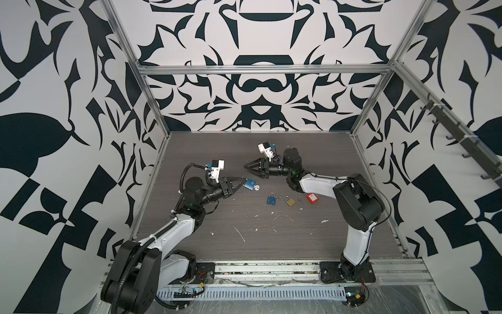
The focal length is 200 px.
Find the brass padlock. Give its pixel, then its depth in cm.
(291, 201), 94.7 cm
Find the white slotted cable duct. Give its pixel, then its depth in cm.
(266, 293), 71.9 cm
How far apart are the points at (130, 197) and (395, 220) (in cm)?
125.7
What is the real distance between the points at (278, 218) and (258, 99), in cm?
64.3
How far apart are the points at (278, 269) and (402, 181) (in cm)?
66.8
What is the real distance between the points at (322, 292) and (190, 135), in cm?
105.3
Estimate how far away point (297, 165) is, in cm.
73.4
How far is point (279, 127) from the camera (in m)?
1.264
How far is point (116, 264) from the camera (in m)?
0.425
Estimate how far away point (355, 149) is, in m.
1.200
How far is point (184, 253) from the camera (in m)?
0.673
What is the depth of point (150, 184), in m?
1.061
